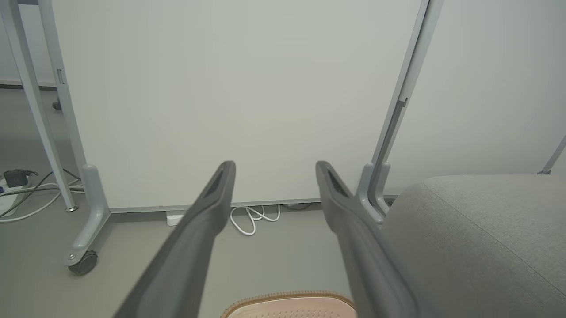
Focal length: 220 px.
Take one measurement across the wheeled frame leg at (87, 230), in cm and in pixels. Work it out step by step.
Actual span ~ 27.5 cm
Endpoints: (79, 274), (98, 176)
Span in pixels = sqrt((98 - 79)**2 + (274 - 176)**2) = 100 px
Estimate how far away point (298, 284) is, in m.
0.620
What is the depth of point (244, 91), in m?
0.634
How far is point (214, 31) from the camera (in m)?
0.551
